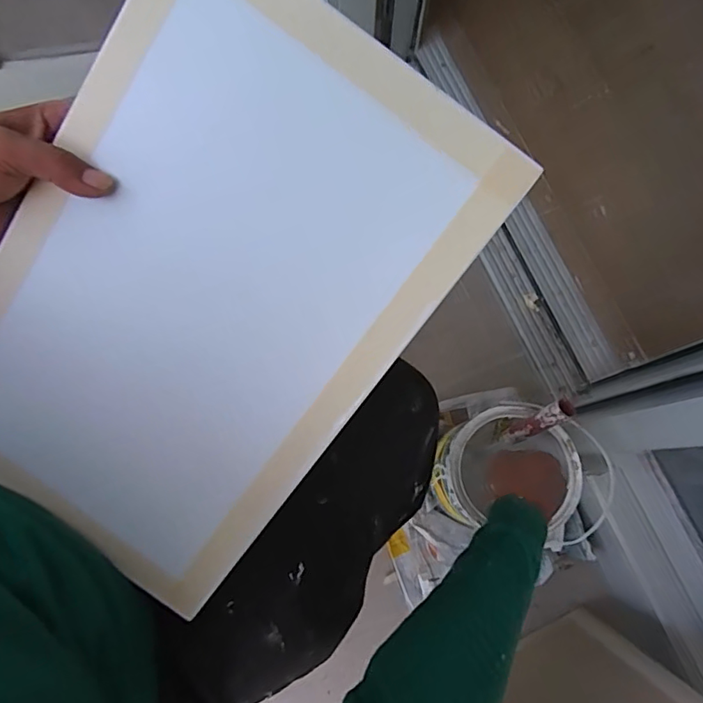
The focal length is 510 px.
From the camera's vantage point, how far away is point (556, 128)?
961 millimetres

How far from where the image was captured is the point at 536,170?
0.975ft

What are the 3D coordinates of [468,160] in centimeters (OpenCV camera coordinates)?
(7.0, -11.4, 30.3)

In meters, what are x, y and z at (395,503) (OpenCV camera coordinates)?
(0.037, 0.128, 0.426)

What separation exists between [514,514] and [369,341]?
0.946 ft

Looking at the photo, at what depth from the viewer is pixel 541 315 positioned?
0.893 metres

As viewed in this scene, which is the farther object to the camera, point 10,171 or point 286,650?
point 286,650

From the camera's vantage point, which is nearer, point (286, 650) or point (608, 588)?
point (286, 650)

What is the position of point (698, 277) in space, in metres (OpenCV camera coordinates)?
(0.628, -0.135, 0.915)

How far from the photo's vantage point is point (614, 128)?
0.974 metres

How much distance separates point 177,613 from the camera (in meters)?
0.387

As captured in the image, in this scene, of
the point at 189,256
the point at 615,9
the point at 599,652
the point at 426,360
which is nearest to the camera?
the point at 189,256

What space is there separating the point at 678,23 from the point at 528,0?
0.314 m

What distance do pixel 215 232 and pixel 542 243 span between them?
26.79 inches

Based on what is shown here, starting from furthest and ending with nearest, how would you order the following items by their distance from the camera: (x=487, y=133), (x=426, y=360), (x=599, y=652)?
1. (x=426, y=360)
2. (x=599, y=652)
3. (x=487, y=133)

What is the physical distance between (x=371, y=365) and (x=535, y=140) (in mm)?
790

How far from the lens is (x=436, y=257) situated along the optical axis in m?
0.316

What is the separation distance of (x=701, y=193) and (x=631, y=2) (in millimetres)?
459

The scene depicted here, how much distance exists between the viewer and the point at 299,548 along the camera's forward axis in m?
0.391

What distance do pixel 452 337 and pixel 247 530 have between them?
24.51 inches

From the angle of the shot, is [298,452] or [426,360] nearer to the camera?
[298,452]

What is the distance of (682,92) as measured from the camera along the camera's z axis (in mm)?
995

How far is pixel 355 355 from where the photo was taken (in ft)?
1.100
